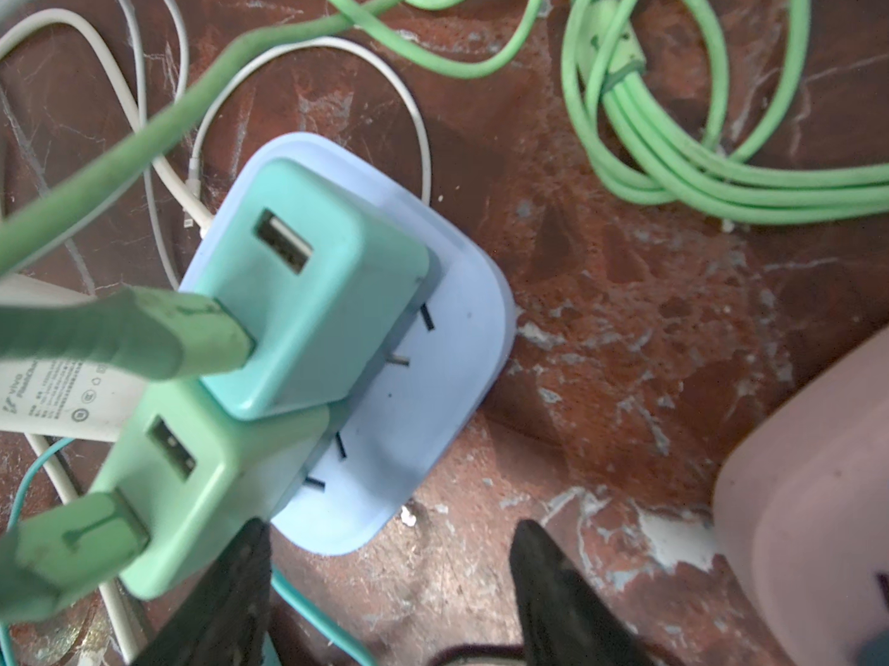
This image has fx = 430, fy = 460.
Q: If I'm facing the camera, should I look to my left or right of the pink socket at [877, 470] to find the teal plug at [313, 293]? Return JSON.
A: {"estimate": "right"}
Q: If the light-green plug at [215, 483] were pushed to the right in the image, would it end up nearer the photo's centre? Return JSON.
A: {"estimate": "yes"}
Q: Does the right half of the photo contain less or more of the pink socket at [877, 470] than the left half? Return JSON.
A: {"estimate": "more"}
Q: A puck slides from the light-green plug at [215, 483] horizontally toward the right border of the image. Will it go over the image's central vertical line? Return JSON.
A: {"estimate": "yes"}
